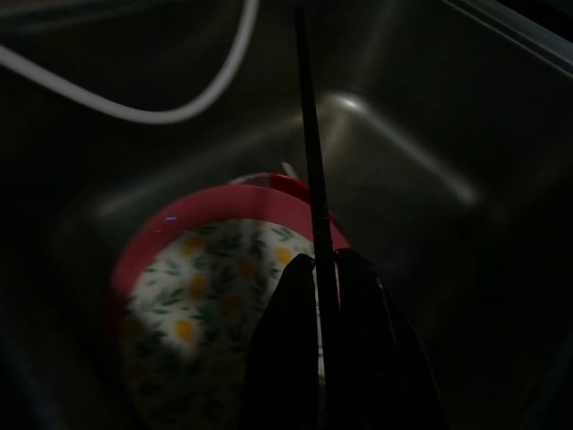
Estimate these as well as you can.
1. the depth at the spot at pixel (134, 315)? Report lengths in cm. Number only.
25.2
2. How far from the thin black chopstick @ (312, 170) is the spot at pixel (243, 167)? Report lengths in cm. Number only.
30.3
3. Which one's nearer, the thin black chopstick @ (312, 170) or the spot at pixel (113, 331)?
thin black chopstick @ (312, 170)
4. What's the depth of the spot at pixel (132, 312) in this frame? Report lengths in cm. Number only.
25.2
